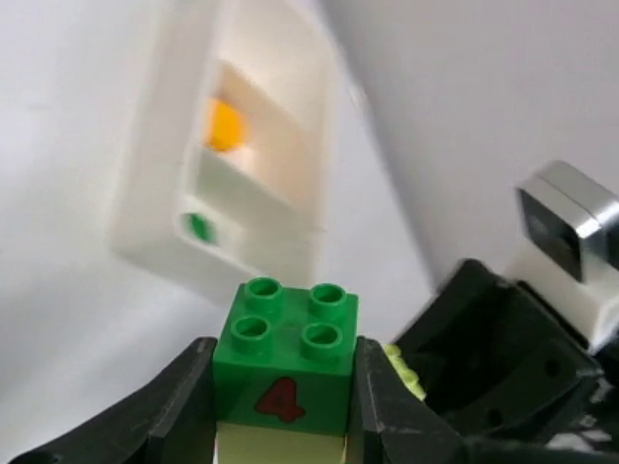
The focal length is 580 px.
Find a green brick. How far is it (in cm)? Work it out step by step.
Location: (286, 343)
Edge pixels: (217, 348), (353, 362)
Size in the image = √((353 − 217)² + (362 − 348)²) = 137 px
True size ≈ 3.1 cm
Distance from the camera = focal length × true size ÷ size in the image = 580 × 3.1 ÷ 137 = 13.1 cm
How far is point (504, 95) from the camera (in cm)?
74.2
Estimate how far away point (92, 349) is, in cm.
40.7
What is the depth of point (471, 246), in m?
0.862
